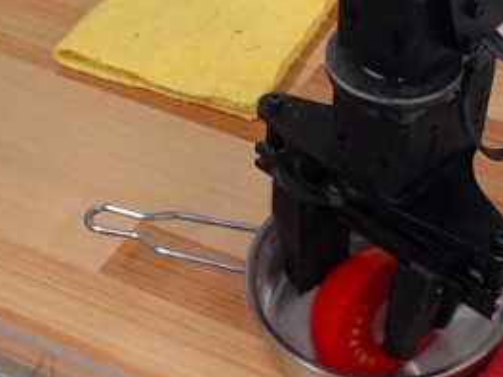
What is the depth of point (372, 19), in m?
0.32
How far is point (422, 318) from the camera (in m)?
0.36
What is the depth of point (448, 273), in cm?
35.3
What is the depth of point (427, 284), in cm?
35.3
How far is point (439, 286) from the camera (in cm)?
35.3
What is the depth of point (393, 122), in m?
0.33
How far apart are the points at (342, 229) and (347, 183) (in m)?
0.06
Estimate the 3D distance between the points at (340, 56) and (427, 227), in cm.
5.9
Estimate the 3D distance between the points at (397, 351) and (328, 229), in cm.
4.9
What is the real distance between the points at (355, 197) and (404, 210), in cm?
1.7
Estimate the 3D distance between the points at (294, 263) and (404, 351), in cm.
5.0
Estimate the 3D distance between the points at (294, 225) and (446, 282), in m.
0.06
